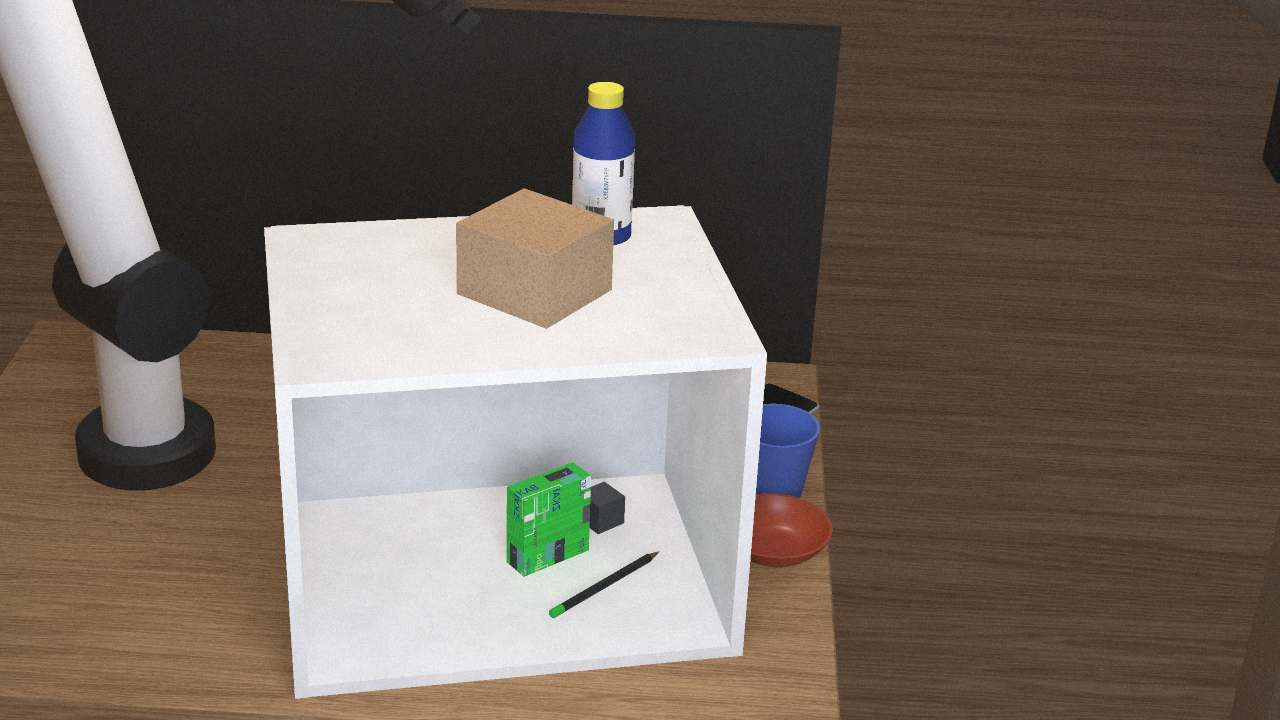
What is the distance between the camera and the cube at x=606, y=508? Give it in feet.
Answer:
about 5.9 ft
What is the distance between the camera and the box at x=548, y=518? Give it in feet.
Answer:
about 5.7 ft
What is the distance between the camera and the bottle at x=605, y=159? Give it in feet.
Answer:
about 5.4 ft
What is the distance between the camera and the surface at x=378, y=402? Give it in feet.
Answer:
about 5.9 ft
What is the distance between the camera and the surface at x=1220, y=665? Give it in feet.
Answer:
about 10.3 ft
What is the distance between the camera and the surface at x=331, y=209? Give it in feet.
Answer:
about 7.7 ft
Quick one: the surface at x=1141, y=319 or the surface at x=681, y=497, which is farther out from the camera?
Answer:
the surface at x=1141, y=319
